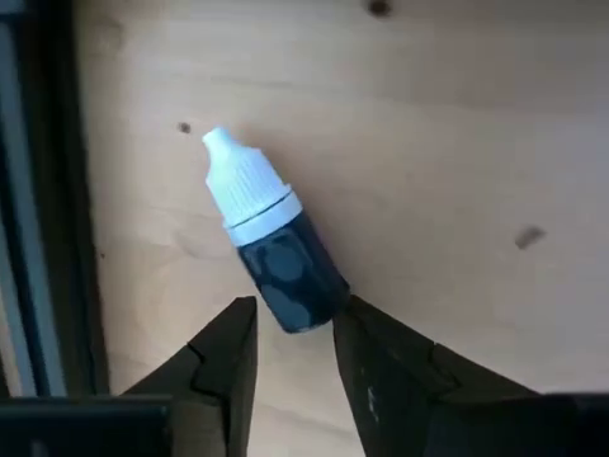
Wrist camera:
The separation between the fingertips and the white cap at (246, 185) measures 0.04 meters.
The gap between the jaw tips and the bottle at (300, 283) is about 0.02 meters.
